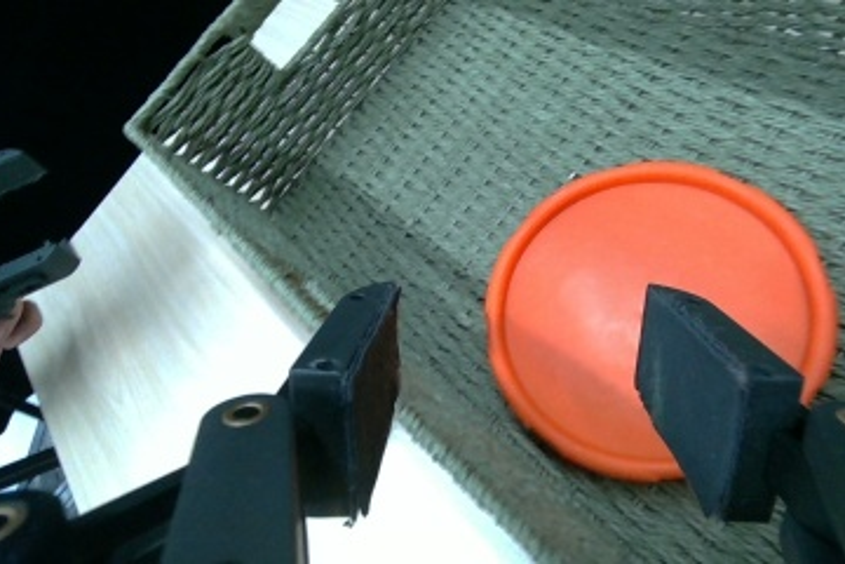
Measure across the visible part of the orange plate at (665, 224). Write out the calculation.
Real size ≈ 14.8 cm
Opposite edges: (508, 398), (800, 227)
Apparent size = sqrt((800 - 508)^2 + (398 - 227)^2) = 338 px
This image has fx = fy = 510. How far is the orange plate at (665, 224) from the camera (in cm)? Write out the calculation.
Distance = focal length * real size / apparent size = 510 * 14.8 / 338 = 22.3 cm
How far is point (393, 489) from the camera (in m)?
0.277
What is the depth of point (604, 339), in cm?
23.6
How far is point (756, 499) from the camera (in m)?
0.071
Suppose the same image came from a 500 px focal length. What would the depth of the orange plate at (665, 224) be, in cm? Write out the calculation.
Distance = focal length * real size / apparent size = 500 * 14.8 / 338 = 21.9 cm
